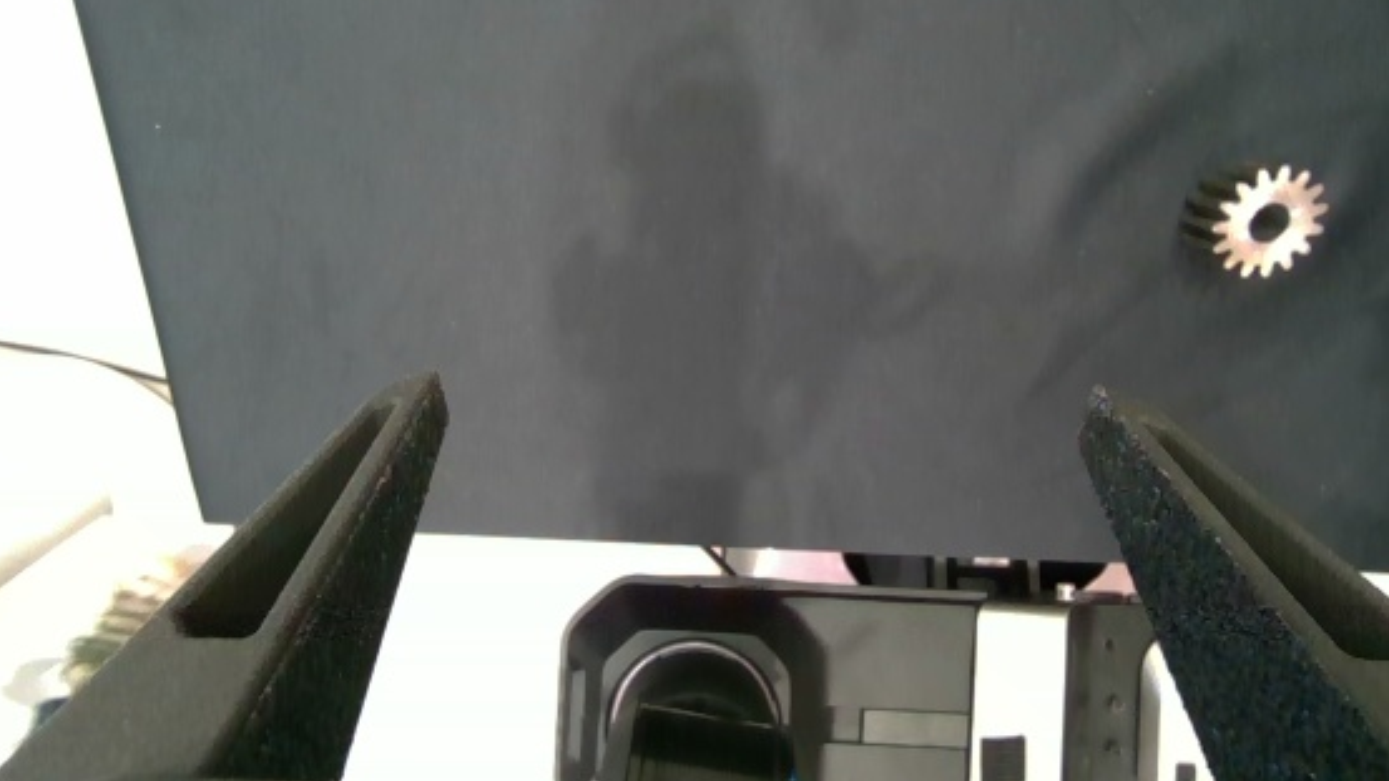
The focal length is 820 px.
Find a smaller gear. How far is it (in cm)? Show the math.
Pixel: (1257, 207)
Edges: (1251, 169), (1259, 271)
Apparent span = √((1259 - 1251)² + (271 - 169)²) = 102 px
Real span ≈ 3.9 cm
Depth = focal length · real span / apparent span = 820 · 3.9 / 102 = 31.4 cm
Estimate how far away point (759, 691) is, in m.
0.422
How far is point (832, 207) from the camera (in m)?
0.336
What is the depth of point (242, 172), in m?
0.332
